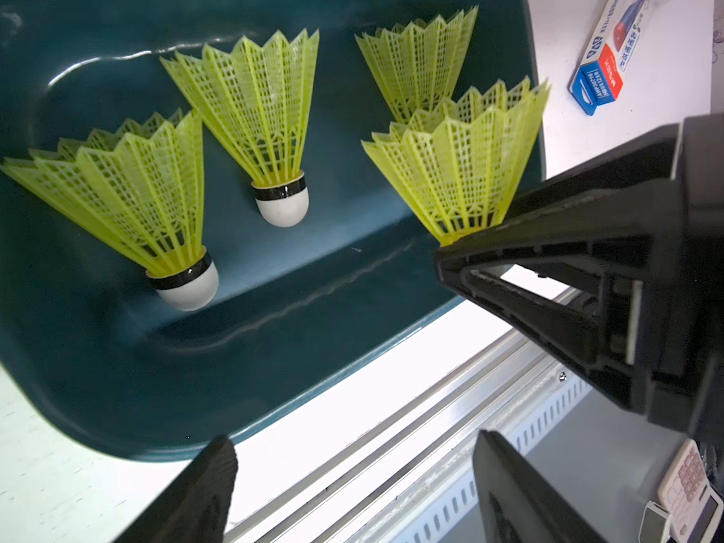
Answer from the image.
Between the spot at x=502, y=517 and the box seen at x=102, y=380, the greater distance from the camera belongs to the box seen at x=102, y=380.
Seen from the camera, the spot at x=114, y=154 lies at a depth of 10.1 cm.
The distance from the spot at x=566, y=47 to the box seen at x=102, y=380 is 38.7 cm.
Of the spot at x=447, y=15 and the spot at x=723, y=318, the lower depth value goes to the spot at x=723, y=318.
distance from the spot at x=723, y=318 to the spot at x=114, y=154 is roughly 16.5 cm
The direct distance between the spot at x=502, y=517 and the spot at x=429, y=308 works out to 9.0 cm.
The scene depth at the spot at x=566, y=47 is 28.0 cm.
The spot at x=429, y=308 appears at a camera distance of 16.4 cm.
